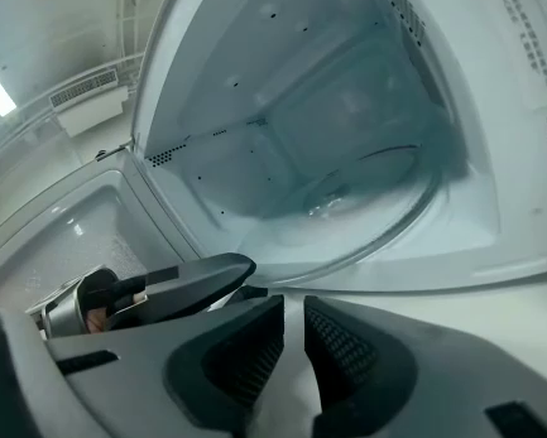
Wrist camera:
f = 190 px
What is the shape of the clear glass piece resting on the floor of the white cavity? Round and flat
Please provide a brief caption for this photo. Gripper facing an open white microwave
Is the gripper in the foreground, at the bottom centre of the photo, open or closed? The gripper is slightly open, with a narrow gap between its two fingers.
Find the distance between the plate @ 365,193 and the camera. (in centimetres) Round it. roughly 18cm
I'd like the distance from the camera to the point at 200,186. (in centimetres) Round it. roughly 28cm
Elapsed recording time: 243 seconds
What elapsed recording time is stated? The stated elapsed recording time is 243 seconds.
Which is closest to the camera between the point at 455,241 and the point at 181,174? the point at 455,241
Give me the range from the camera to the point at 286,129. (in centimetres) Round it. roughly 37cm
